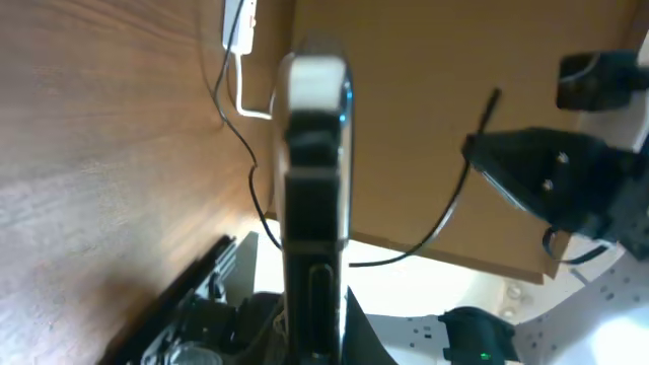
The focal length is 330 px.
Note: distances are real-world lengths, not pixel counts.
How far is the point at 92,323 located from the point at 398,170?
2.320ft

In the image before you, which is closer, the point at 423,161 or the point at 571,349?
the point at 571,349

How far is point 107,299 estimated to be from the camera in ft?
1.040

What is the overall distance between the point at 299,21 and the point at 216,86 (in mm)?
442

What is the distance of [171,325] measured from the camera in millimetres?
397

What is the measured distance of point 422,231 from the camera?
89.9 centimetres

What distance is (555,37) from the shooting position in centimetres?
72.3

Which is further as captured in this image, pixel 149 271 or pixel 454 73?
pixel 454 73

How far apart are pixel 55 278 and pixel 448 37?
32.09 inches

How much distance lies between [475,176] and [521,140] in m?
0.648

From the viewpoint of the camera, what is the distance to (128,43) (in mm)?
282

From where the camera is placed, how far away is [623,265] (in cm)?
31.8

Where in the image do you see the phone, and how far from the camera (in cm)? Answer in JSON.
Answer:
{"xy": [315, 173], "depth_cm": 4.8}

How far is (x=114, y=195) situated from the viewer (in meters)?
0.300

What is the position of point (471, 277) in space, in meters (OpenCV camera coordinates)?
(1.201, 0.774, 2.699)

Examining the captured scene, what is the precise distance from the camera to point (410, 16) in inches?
29.89

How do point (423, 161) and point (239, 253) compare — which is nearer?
point (239, 253)

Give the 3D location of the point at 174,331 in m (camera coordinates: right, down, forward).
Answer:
(-0.186, 0.183, 0.404)

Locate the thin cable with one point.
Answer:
(255, 198)
